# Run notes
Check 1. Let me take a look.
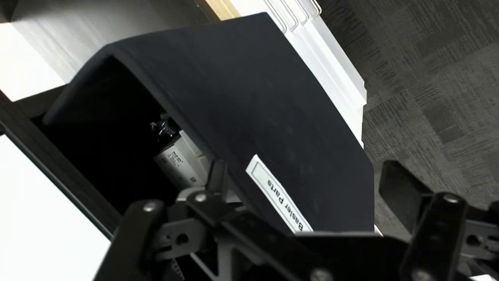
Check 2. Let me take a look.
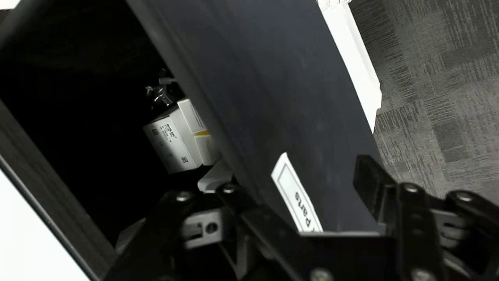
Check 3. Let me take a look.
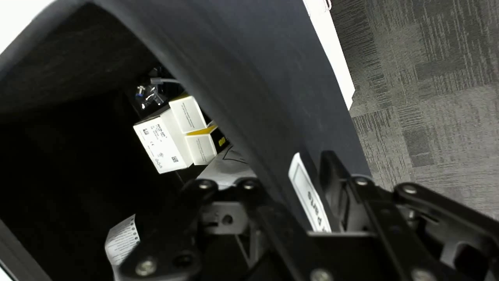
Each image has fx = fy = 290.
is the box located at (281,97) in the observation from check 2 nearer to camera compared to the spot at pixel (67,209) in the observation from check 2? no
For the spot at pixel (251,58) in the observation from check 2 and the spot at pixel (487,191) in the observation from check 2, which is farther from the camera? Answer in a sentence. The spot at pixel (487,191) in the observation from check 2 is more distant.
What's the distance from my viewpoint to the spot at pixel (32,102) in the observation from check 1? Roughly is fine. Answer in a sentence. I'd estimate 22cm.
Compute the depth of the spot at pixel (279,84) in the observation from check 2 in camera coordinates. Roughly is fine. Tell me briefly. 19cm.
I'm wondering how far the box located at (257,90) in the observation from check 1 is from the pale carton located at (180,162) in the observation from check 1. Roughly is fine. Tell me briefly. Around 24cm.
